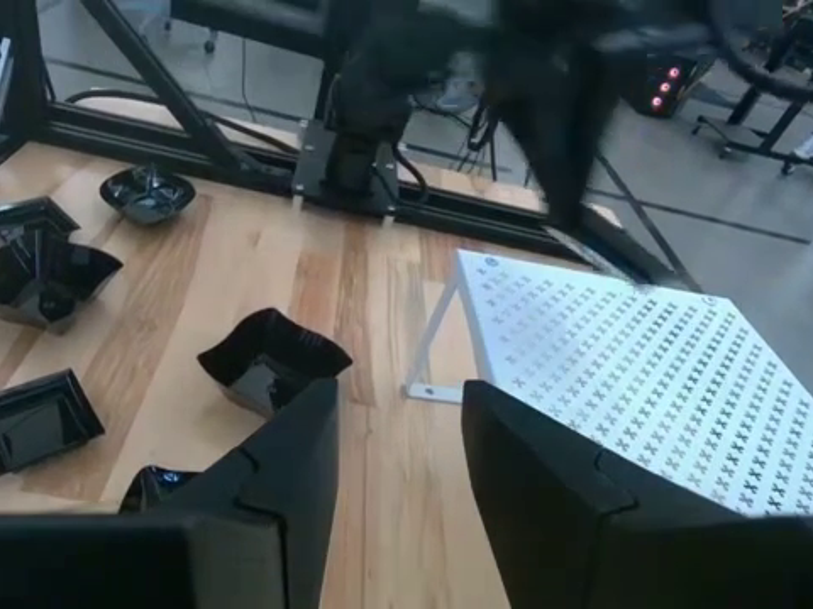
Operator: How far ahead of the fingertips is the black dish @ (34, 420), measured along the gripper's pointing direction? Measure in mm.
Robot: 209 mm forward.
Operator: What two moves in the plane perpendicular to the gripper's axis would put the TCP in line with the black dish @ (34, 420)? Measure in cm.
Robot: Move 21 cm to the left and 14 cm down.
